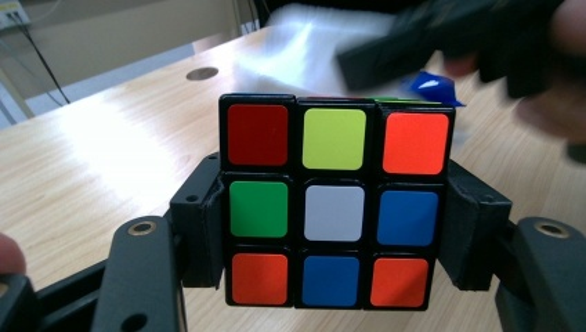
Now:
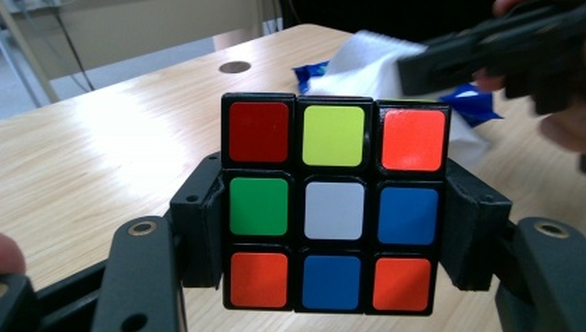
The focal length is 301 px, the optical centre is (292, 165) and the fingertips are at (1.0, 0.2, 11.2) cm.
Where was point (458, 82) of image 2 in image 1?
[407, 72]
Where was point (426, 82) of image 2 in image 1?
[373, 75]
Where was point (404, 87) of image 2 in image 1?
[348, 83]
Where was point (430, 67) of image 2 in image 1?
[375, 59]
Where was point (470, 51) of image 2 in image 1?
[417, 38]
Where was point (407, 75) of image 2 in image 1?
[347, 71]
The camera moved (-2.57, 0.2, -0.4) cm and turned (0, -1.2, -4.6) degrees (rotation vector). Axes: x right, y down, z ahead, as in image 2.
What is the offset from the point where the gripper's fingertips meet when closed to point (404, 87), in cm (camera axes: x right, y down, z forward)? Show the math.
Match in image 1: (348, 83)
Lens distortion: small
Corrected for the turn = (348, 83) rotated by (0, 1.2, 4.6) degrees = (361, 88)
Disparity in x = 361 − 404 = -43 px
Pixels from centre = 361 − 292 = 69 px
Depth = (focal length × move right − pixels from centre × move ahead) / disparity = (301 × (-2.57) − 69 × (-0.4)) / (-43) = (-773.57 − (-27.6)) / (-43) = -745.97 / (-43) = 17.3 cm
Right of the camera = (x − centre x) × depth / focal length = (404 − 292) × 17.3 / 301 = 6.4 cm
Down from the camera = (y − centre y) × depth / focal length = (87 − 165) × 17.3 / 301 = -4.5 cm
Offset = (right, down, depth) − fingertips = (6.4, -4.5, 17.3) − (1.0, 0.2, 11.2) = (5.4, -4.7, 6.1) cm
Is that point where the fingertips would close? no
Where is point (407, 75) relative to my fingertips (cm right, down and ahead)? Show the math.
Match in image 1: (347, 71)
Lens distortion: small
Corrected for the turn = (347, 71) rotated by (0, 1.2, 4.6) degrees = (361, 76)
Disparity in x = 361 − 407 = -46 px
Pixels from centre = 361 − 292 = 69 px
Depth = (focal length × move right − pixels from centre × move ahead) / disparity = (301 × (-2.57) − 69 × (-0.4)) / (-46) = (-773.57 − (-27.6)) / (-46) = -745.97 / (-46) = 16.2 cm
Right of the camera = (x − centre x) × depth / focal length = (407 − 292) × 16.2 / 301 = 6.2 cm
Down from the camera = (y − centre y) × depth / focal length = (75 − 165) × 16.2 / 301 = -4.8 cm
Offset = (right, down, depth) − fingertips = (6.2, -4.8, 16.2) − (1.0, 0.2, 11.2) = (5.2, -5.0, 5.0) cm
Is that point where the fingertips would close? no
